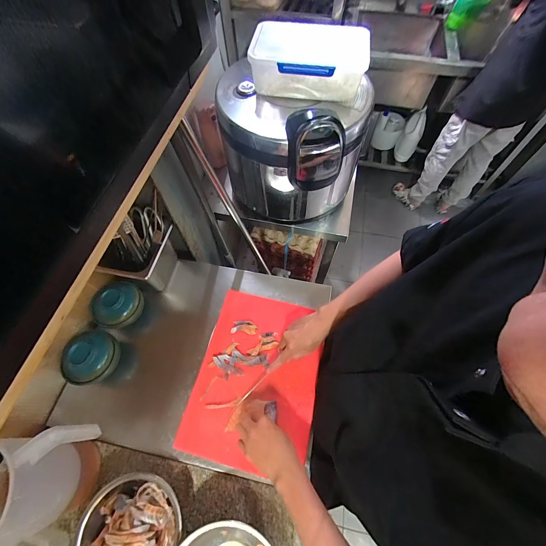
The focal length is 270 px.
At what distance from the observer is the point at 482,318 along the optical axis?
242 millimetres

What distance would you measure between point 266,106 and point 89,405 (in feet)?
2.815

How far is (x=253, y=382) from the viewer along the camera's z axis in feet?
2.095

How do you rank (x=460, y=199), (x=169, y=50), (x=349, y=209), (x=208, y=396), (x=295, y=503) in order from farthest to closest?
(x=460, y=199), (x=349, y=209), (x=208, y=396), (x=295, y=503), (x=169, y=50)

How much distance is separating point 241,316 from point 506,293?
1.843ft

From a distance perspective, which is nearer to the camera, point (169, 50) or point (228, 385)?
point (169, 50)

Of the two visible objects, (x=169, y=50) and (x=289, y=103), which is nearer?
(x=169, y=50)

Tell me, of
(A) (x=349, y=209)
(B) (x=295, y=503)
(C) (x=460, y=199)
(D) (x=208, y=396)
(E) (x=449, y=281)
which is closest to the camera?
(E) (x=449, y=281)

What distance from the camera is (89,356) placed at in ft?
2.021

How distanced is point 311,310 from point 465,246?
1.495ft

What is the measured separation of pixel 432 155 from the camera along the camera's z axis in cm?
176.0

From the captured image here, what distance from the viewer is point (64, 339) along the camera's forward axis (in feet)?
2.062

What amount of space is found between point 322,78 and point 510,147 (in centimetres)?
187.9

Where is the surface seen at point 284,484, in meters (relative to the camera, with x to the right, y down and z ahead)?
(0.019, 0.347, 0.443)

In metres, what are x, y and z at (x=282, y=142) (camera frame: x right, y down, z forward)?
(0.020, -0.288, 0.596)

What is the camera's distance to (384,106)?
6.211 ft

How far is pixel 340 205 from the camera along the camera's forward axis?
878 millimetres

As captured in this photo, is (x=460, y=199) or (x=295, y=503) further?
(x=460, y=199)

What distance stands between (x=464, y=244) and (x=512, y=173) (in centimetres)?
237.7

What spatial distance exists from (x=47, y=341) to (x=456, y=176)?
2.358m

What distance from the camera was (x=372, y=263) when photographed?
6.981 ft

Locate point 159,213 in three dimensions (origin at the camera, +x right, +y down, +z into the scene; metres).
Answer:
(-0.281, -0.148, 0.669)

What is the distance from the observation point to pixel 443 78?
1564 millimetres
